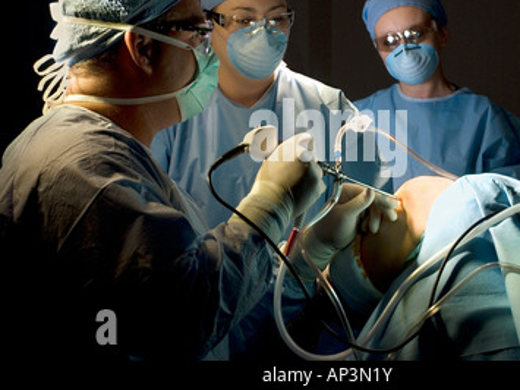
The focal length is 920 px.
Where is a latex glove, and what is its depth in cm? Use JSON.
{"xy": [283, 186], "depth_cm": 137.0}
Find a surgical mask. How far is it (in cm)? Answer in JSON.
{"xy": [182, 96], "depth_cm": 149.8}
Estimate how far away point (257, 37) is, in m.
1.939
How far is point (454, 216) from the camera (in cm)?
148.4
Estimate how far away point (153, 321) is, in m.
1.222
